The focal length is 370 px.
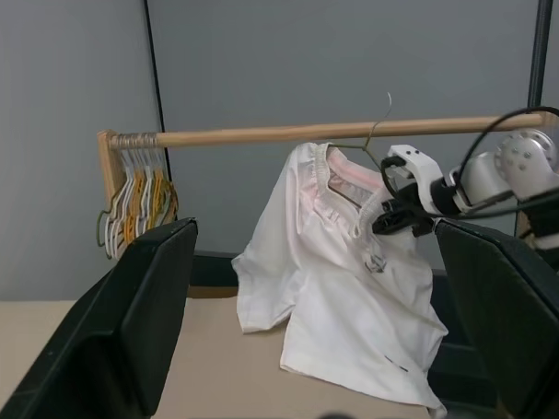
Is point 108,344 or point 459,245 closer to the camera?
point 108,344

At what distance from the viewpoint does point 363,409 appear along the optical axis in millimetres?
419

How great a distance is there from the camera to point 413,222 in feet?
1.55

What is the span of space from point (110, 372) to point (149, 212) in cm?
59.9

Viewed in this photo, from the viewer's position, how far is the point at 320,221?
56.7cm

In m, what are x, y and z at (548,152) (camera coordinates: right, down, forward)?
(0.245, -0.052, 0.325)

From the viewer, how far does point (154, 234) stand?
0.281 ft

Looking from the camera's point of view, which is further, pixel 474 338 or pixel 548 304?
pixel 474 338

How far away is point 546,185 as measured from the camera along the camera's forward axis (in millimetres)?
326

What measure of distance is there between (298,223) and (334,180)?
89 millimetres

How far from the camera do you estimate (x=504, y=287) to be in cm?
7.3

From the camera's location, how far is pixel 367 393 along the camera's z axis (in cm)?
44.1

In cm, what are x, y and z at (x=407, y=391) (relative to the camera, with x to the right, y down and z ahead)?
(15.6, 22.3, 43.5)

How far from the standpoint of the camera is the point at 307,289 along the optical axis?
0.57 meters

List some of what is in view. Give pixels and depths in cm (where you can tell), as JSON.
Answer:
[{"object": "wooden rail", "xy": [290, 134], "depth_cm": 66.3}, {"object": "wire hanger", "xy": [366, 146]}]

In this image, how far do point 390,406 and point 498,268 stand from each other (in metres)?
0.42

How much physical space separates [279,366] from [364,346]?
12.2cm

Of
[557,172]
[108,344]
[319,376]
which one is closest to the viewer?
[108,344]
